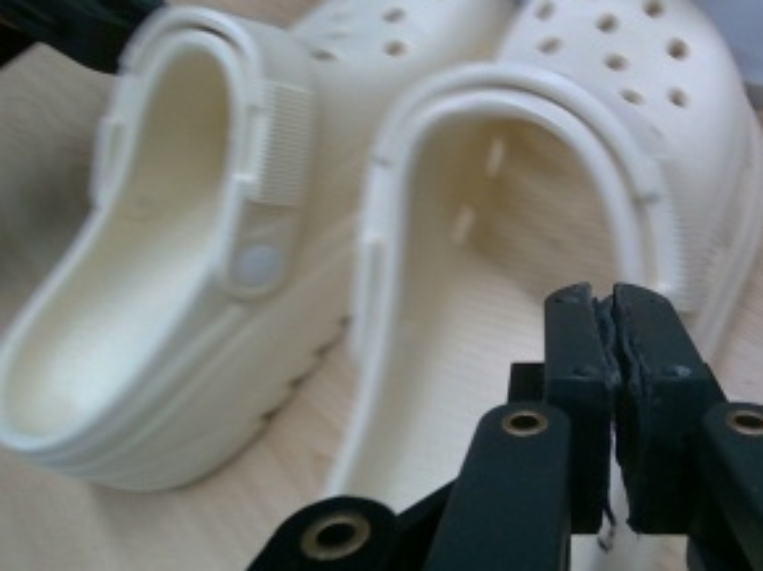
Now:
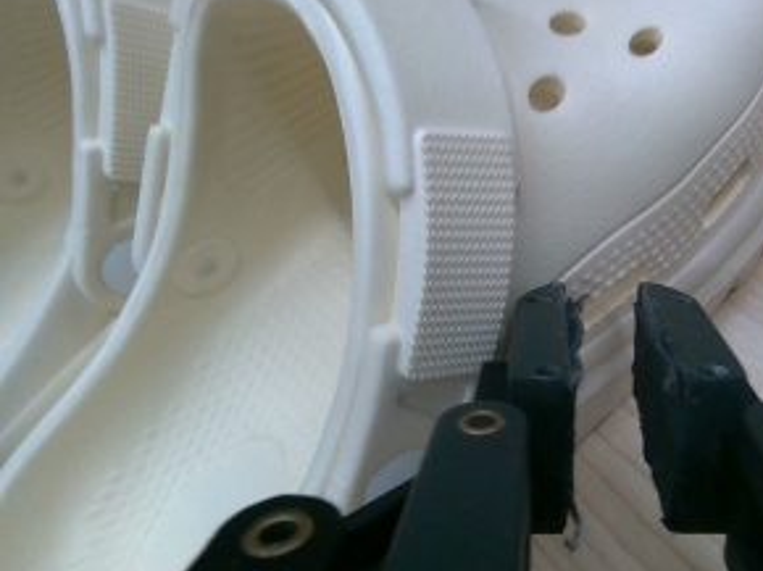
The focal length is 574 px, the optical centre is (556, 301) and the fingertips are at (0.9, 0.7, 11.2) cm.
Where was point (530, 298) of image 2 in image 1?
[557, 298]
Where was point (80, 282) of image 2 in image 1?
[221, 276]
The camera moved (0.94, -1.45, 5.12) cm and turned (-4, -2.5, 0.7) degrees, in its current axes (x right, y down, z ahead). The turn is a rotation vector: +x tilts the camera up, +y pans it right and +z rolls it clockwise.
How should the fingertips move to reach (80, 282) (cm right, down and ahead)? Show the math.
Same point in image 1: (221, 276)
Lens distortion: small
Corrected for the turn = (221, 276) rotated by (4, 2.5, -0.7) degrees = (252, 241)
Shift in x = 252 - 80 = 172 px
Pixels from centre = 252 - 556 = -304 px
Depth = (focal length * move right - pixels from centre * move ahead) / shift = (574 * 0.94 - (-304) * 5.12) / 172 = (539.56 - (-1556.48)) / 172 = 2096.04 / 172 = 12.2 cm
Right of the camera = (x - centre x) * depth / focal length = (80 - 556) * 12.2 / 574 = -10.1 cm
Down from the camera = (y - centre y) * depth / focal length = (282 - 301) * 12.2 / 574 = -0.4 cm
Offset = (right, down, depth) - fingertips = (-10.1, -0.4, 12.2) - (0.9, 0.7, 11.2) = (-11.0, -1.1, 1.0) cm
Between the fingers? no
